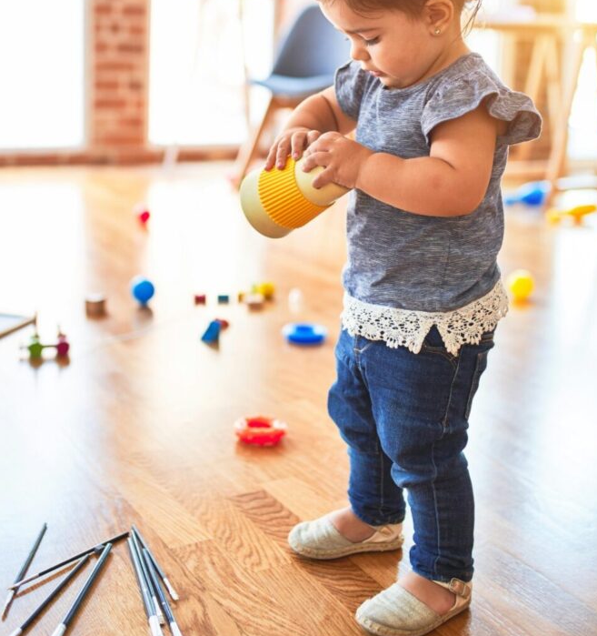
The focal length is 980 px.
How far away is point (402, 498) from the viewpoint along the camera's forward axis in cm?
135

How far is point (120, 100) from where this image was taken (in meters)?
4.67

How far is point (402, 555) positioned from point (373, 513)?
0.23 feet

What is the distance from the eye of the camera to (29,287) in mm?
2527

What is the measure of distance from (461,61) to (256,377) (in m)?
1.02

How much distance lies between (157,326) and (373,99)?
122 cm

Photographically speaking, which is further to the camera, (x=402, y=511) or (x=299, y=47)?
(x=299, y=47)

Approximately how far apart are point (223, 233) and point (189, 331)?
1058 mm

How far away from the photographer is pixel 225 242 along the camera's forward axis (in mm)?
3133

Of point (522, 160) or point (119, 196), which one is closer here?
point (119, 196)

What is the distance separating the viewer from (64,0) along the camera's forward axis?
14.7 ft

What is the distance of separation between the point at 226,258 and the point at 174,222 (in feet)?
1.82

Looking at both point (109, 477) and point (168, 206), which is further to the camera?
point (168, 206)

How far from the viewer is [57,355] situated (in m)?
2.04

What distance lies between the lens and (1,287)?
2.51 metres

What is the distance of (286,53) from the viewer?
13.4 ft

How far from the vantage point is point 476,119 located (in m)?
1.05

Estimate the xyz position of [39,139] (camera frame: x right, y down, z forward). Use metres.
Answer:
(-1.23, -0.84, 4.62)

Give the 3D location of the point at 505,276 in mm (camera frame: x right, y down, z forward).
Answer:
(593, -120, 2803)

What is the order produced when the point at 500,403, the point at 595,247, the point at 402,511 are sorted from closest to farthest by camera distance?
the point at 402,511 < the point at 500,403 < the point at 595,247

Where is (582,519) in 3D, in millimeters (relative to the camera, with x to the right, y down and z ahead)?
(418, 296, 1453)

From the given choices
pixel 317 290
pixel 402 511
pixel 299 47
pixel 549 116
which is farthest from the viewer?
pixel 549 116

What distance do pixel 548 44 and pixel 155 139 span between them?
1.94 m
